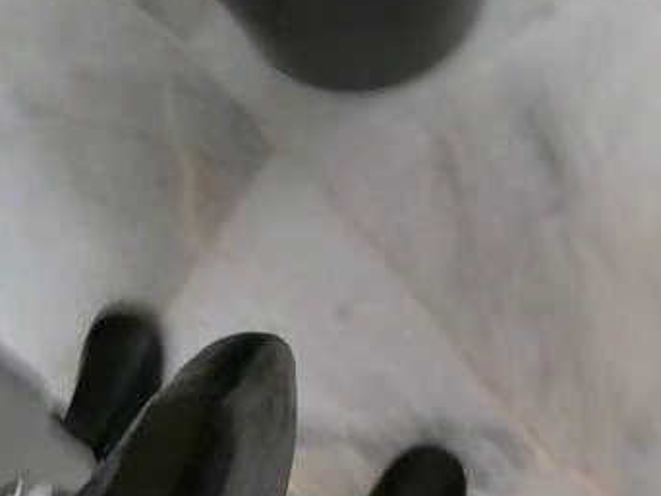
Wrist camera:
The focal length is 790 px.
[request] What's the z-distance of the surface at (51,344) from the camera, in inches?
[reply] The surface at (51,344) sits about 27.5 inches away.
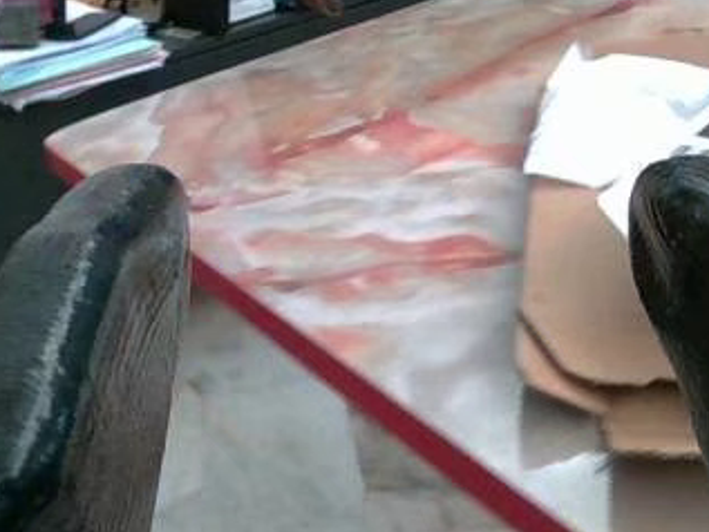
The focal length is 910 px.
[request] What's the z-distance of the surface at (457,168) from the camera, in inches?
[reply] The surface at (457,168) sits about 16.0 inches away.
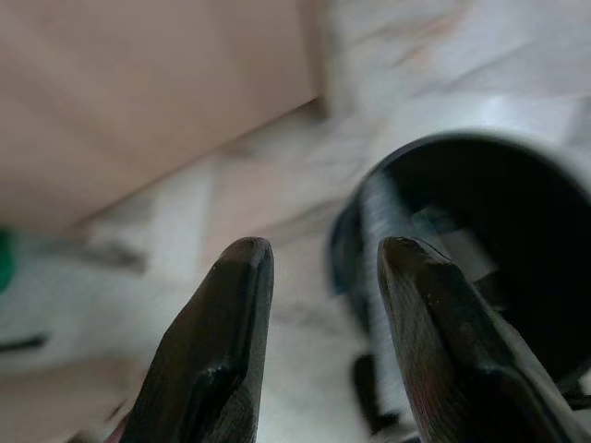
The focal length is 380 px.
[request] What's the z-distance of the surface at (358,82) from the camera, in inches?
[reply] The surface at (358,82) sits about 30.8 inches away.
